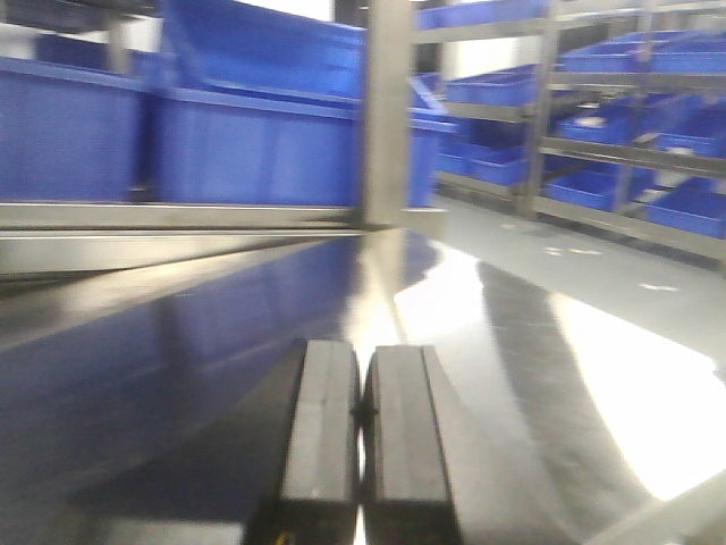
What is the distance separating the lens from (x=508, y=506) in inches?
2.74

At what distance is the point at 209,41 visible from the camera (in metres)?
0.933

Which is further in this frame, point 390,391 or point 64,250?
point 64,250

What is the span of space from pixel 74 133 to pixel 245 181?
0.712 feet

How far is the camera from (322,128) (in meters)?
0.816

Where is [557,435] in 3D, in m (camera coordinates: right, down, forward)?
(0.127, 0.115, 0.346)

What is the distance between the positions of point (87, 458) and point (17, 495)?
3.8 centimetres

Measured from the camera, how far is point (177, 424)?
34.5 cm

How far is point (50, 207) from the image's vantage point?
0.648 meters

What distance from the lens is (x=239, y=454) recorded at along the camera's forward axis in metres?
0.076

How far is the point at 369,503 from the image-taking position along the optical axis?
76 millimetres

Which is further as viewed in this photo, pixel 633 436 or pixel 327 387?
pixel 633 436

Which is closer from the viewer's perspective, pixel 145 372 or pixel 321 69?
pixel 145 372

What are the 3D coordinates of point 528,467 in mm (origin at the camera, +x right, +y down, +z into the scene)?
(100, 123, 316)

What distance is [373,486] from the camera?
7.6 centimetres

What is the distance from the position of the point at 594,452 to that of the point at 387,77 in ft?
1.872

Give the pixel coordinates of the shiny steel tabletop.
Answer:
(170, 341)

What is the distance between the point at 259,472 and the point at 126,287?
1.849 feet
